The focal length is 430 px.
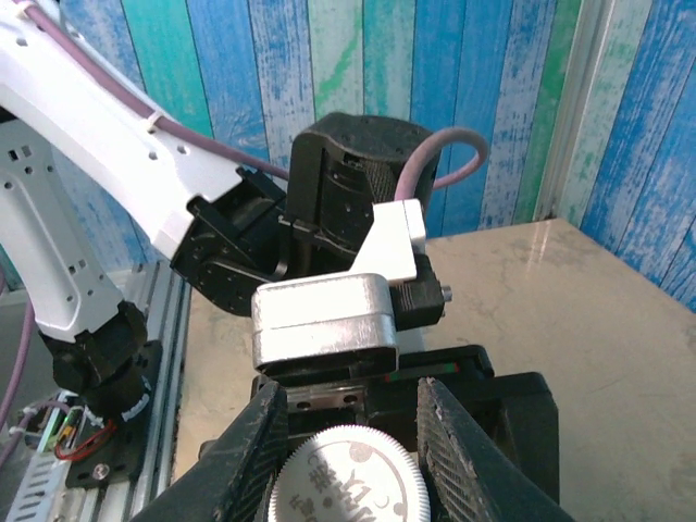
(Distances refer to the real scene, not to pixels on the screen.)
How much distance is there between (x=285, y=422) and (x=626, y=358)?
1.927 feet

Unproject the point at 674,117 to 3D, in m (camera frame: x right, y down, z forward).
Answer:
(0.475, -0.204, 0.613)

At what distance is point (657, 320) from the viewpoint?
59.3 centimetres

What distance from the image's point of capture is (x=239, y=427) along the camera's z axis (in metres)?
0.071

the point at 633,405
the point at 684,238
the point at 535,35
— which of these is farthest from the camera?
the point at 535,35

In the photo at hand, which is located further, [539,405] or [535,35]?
[535,35]

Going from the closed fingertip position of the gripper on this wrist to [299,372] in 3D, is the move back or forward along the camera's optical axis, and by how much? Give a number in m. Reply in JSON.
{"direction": "forward", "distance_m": 0.028}

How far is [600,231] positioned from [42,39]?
83.4 cm

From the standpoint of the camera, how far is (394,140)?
7.82 inches

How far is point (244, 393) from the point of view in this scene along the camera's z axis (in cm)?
51.9

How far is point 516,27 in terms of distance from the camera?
0.686 meters

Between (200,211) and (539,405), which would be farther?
(200,211)

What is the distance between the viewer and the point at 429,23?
651 millimetres

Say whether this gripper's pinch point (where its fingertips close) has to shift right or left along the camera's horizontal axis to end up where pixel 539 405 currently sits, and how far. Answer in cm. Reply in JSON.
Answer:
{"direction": "right", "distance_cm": 6.8}

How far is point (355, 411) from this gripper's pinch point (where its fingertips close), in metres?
0.082

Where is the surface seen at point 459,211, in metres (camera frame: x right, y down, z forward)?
(0.224, -0.095, 0.859)

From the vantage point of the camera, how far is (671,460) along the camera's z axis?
426 millimetres

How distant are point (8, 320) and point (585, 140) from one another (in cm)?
101.6

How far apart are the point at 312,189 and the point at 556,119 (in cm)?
74.5

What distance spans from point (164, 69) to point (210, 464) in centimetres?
66.1

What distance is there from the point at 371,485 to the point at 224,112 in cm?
66.2

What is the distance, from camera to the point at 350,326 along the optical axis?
11.8 cm

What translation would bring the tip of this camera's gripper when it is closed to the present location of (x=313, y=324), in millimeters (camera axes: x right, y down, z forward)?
(-11, -14, 24)

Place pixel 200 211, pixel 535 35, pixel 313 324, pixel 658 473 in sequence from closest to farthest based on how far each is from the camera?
pixel 313 324
pixel 200 211
pixel 658 473
pixel 535 35

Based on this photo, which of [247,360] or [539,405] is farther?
[247,360]

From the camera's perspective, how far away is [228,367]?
556 mm

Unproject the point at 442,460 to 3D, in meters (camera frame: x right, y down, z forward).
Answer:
(0.017, 0.036, 0.075)
